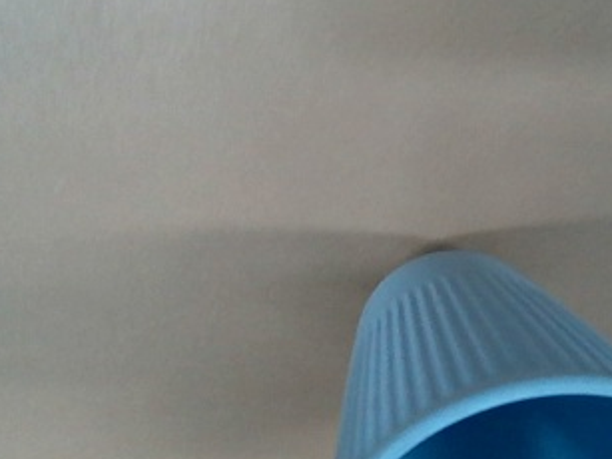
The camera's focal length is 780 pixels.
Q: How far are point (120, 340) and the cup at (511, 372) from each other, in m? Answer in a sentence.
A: It's about 0.165 m.
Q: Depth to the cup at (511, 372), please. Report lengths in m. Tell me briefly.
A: About 0.131 m.
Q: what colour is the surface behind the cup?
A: It's a dull beige-grey.
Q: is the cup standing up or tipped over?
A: It's standing upright, with its open end toward the camera.
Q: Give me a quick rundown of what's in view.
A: There's a single ribbed blue cup at the lower right, partly cut off by the frame. The rest is a plain beige-grey surface with soft shadows, and nothing else is on it.
